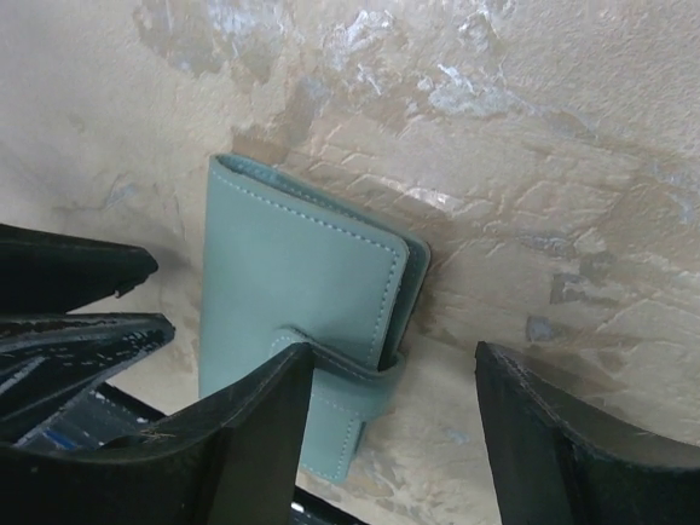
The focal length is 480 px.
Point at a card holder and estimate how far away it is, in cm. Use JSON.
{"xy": [305, 269], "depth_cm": 14.4}
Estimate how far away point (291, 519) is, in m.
0.23
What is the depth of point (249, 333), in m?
0.17
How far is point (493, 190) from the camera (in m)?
0.13
